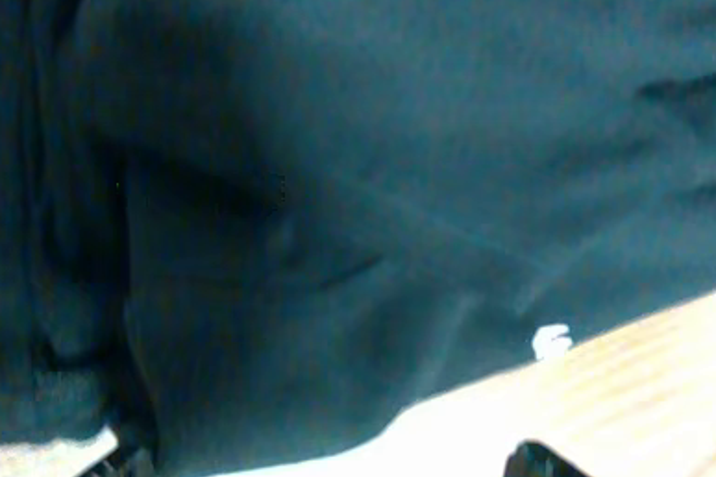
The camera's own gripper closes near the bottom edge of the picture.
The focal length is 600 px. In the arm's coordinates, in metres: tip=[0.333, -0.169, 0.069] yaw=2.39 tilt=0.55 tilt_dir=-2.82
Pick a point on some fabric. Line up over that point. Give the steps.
Fabric: pixel (198, 178)
Where the gripper would land: (252, 387)
Gap right in the picture ≈ -0.016 m
Gap up in the picture ≈ 0.058 m
Picture right, in the arm's axes = (cos(yaw), sin(yaw)) = (cos(2.39), sin(2.39)) = (-0.731, 0.683)
Picture up, in the arm's axes = (-sin(yaw), cos(yaw)) = (-0.683, -0.731)
Move = gap right × picture right + gap up × picture up = -0.016 × (-0.731, 0.683) + 0.058 × (-0.683, -0.731) = (-0.028, -0.053) m
Goal = tip + move = (0.333, -0.169) + (-0.028, -0.053) = (0.305, -0.222) m
Distance to move = √((-0.028)² + (-0.053)²) = 0.060 m
Lined up already (within 0.02 m)? 0.060 ≥ 0.02, so no
